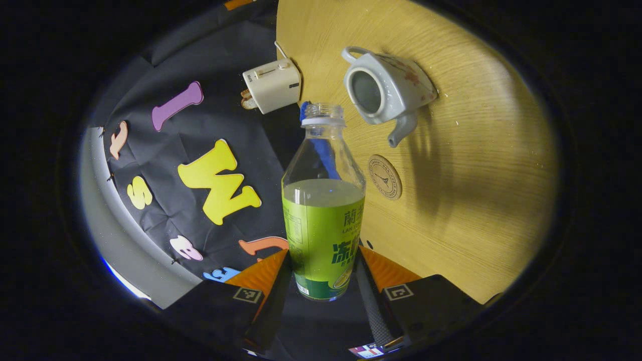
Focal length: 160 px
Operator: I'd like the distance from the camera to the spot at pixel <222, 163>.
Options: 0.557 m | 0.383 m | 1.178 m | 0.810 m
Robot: 0.557 m
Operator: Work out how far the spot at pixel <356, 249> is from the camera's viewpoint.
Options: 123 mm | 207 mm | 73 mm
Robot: 123 mm
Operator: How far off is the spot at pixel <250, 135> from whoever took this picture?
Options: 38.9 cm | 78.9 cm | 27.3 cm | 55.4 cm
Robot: 55.4 cm
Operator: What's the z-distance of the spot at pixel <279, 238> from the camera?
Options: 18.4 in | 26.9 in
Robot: 26.9 in
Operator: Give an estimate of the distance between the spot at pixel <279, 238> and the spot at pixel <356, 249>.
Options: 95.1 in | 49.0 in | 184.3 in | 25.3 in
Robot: 25.3 in
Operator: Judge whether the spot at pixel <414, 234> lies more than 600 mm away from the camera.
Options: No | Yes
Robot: No
